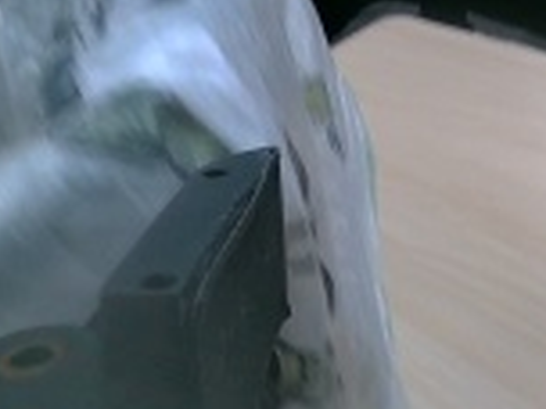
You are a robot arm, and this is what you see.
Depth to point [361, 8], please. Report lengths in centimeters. 198.8 centimeters
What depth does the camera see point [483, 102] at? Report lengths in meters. 0.590 meters
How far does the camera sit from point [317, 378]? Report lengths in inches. 5.2 inches
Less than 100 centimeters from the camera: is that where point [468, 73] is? Yes
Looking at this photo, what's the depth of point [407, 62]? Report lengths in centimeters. 67.7 centimeters
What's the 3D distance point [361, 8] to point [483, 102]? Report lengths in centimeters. 146.3 centimeters
